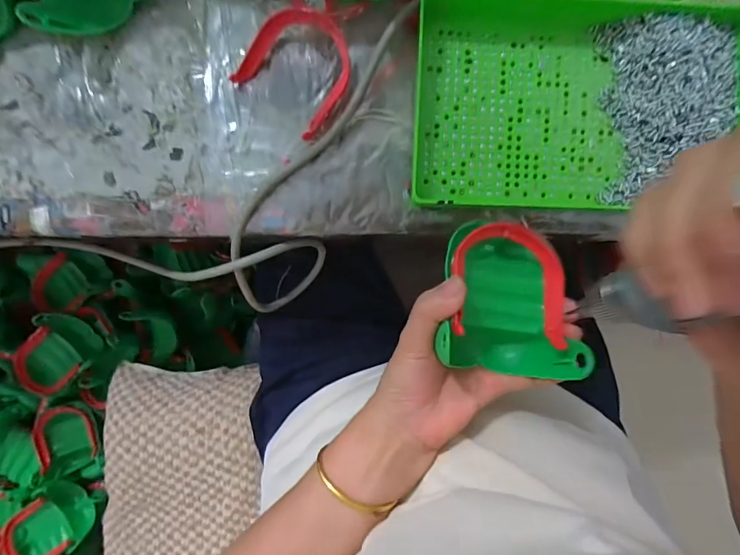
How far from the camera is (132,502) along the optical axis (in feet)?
1.548

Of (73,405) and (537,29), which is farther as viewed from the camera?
(73,405)

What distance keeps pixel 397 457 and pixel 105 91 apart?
0.338m

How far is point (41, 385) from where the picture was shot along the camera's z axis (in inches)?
20.65

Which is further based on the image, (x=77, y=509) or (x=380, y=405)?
(x=77, y=509)

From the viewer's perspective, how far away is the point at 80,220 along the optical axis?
0.303m

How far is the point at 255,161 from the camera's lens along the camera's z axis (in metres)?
0.304

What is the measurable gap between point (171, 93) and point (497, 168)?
25.3 centimetres

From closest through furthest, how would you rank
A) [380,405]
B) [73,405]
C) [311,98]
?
[380,405]
[311,98]
[73,405]

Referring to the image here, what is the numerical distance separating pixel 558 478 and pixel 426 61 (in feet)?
1.013

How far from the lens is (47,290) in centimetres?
52.8

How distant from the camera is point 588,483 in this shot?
258mm

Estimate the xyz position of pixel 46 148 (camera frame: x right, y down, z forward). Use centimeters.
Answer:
(-23.8, -9.6, 29.7)

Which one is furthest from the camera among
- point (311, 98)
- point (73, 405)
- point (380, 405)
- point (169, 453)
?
point (73, 405)

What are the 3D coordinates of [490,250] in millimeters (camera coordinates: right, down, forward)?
(85, -19, 275)

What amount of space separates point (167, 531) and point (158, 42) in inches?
20.46

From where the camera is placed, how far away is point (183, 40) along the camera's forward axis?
301mm

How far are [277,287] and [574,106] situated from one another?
327 millimetres

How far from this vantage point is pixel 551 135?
29.6cm

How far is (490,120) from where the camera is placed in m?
0.295

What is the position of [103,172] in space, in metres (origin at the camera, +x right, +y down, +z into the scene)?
(-0.198, -0.079, 0.300)

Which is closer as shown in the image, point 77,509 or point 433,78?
point 433,78

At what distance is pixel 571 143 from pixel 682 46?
9.7 centimetres
